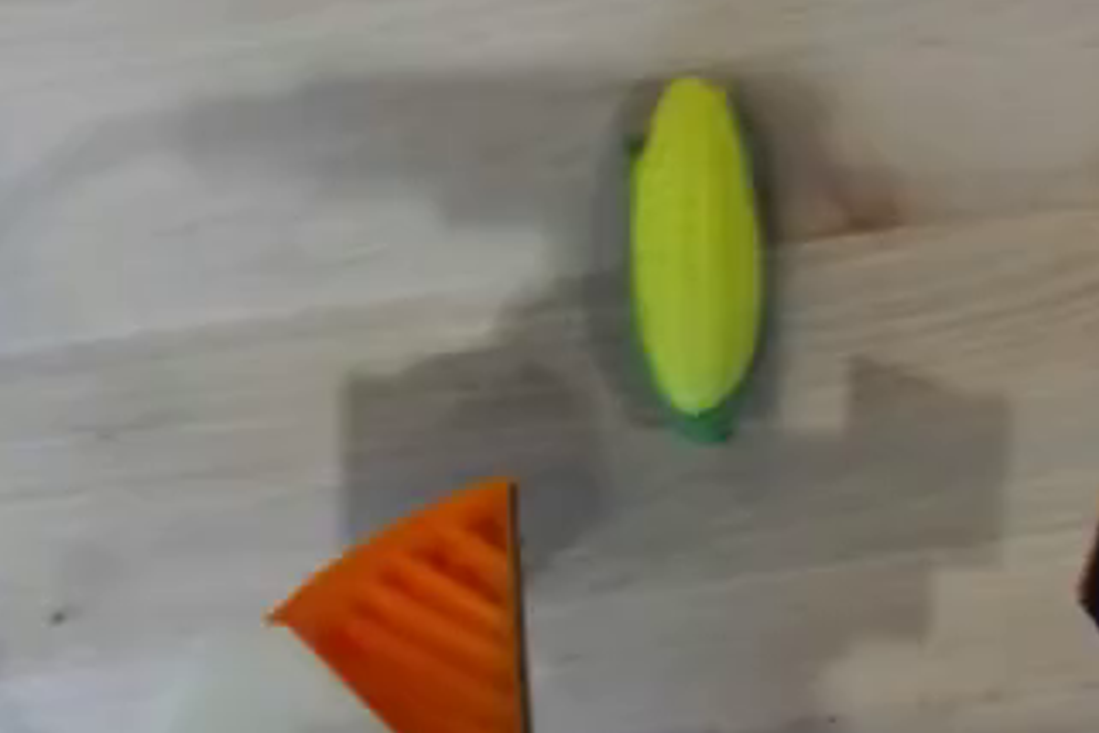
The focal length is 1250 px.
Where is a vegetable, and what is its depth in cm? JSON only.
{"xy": [696, 248], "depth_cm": 31.4}
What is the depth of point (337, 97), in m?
0.33
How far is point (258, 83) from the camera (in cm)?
33.0
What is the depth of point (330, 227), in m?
0.34
